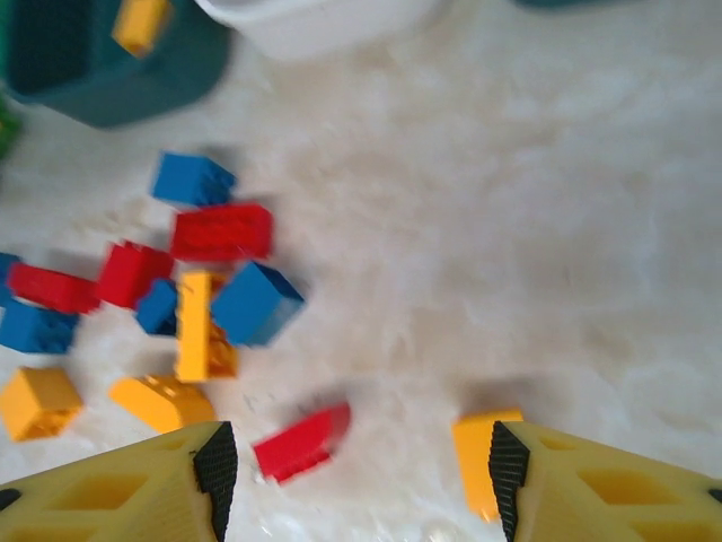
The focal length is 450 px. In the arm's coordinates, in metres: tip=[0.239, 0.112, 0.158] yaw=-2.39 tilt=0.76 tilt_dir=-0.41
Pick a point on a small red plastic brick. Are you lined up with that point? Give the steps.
Small red plastic brick: at (301, 443)
Going straight down, the gripper lands at: (464, 405)
Error right in the image ≈ -0.077 m
Error up in the image ≈ -0.018 m
Image right, in the arm's axes = (cos(yaw), sin(yaw)) = (cos(-2.39), sin(-2.39)) = (-0.731, -0.683)
Image up, in the arm's axes = (-sin(yaw), cos(yaw)) = (0.683, -0.731)
Move = error right * image right + error up * image up = -0.077 * (-0.731, -0.683) + (-0.018) * (0.683, -0.731) = (0.044, 0.066) m
Target = tip + move = (0.239, 0.112) + (0.044, 0.066) = (0.283, 0.178) m
Distance to move = sqrt(0.044^2 + 0.066^2) = 0.079 m
Lined up (within 0.02 m)? 0.079 >= 0.02, so no
